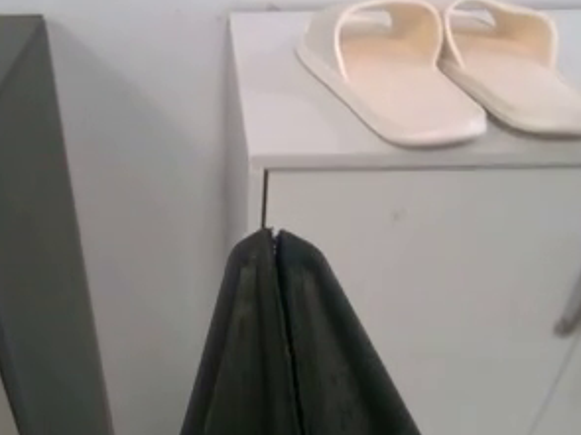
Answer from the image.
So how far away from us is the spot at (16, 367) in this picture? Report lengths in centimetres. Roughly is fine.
43 cm
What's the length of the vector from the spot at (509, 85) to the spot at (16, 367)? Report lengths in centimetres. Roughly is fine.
38 cm
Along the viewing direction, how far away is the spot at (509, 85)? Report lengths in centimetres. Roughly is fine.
42 cm
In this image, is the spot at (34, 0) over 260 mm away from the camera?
yes
